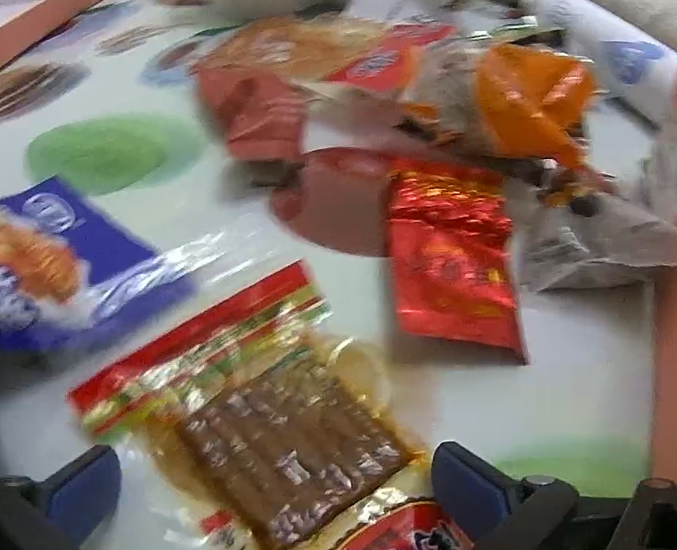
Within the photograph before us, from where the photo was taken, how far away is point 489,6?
1.611ft

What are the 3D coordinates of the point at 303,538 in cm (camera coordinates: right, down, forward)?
(-0.8, 7.4, 13.9)

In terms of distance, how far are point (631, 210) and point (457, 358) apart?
0.099m

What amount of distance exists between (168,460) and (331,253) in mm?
110

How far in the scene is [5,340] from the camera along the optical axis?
0.500 ft

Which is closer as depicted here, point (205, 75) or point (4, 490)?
point (4, 490)

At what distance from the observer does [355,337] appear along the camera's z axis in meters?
0.195

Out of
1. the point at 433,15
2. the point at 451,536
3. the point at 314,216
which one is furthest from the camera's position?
the point at 433,15

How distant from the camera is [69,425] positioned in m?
0.159

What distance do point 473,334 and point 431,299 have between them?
0.067 ft

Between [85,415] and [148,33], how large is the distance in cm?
35.4

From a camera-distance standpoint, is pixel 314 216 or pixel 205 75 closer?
pixel 314 216

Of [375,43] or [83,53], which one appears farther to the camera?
[83,53]

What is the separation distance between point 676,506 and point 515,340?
123 mm

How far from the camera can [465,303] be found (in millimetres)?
203

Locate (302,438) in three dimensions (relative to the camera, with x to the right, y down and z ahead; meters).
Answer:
(-0.011, 0.050, 0.161)

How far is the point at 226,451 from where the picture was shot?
0.154m

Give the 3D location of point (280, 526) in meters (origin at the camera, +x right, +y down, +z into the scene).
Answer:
(-0.015, 0.070, 0.139)

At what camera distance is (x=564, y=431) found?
0.174m

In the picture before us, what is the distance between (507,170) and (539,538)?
22.0cm

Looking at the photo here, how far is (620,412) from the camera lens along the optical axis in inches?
7.09

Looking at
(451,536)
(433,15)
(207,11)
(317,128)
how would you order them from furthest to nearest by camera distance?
(207,11) > (433,15) > (317,128) > (451,536)

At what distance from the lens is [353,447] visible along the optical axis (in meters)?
0.160
